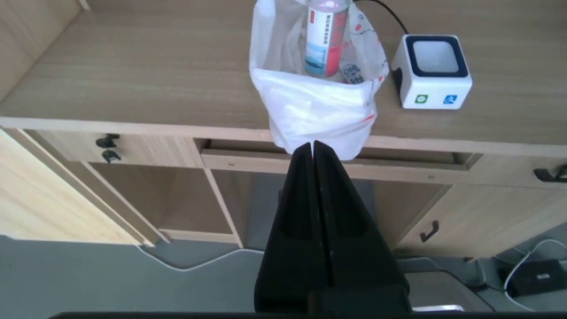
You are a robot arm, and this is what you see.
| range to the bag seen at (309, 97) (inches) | 14.7 |
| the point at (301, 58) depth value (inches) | 21.5 |
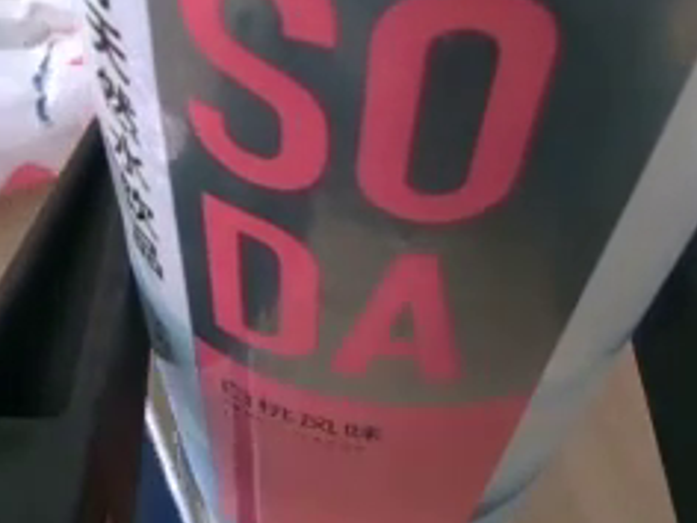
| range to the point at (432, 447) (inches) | 3.8 |
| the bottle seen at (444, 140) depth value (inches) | 2.4 |
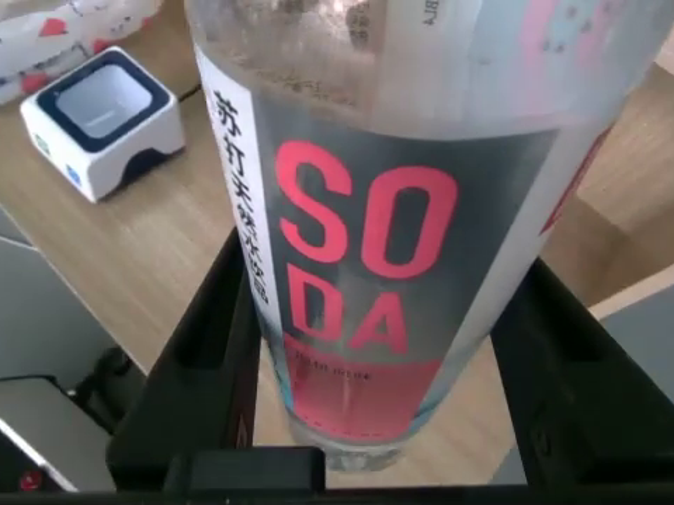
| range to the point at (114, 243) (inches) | 16.2 |
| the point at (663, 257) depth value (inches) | 16.1 |
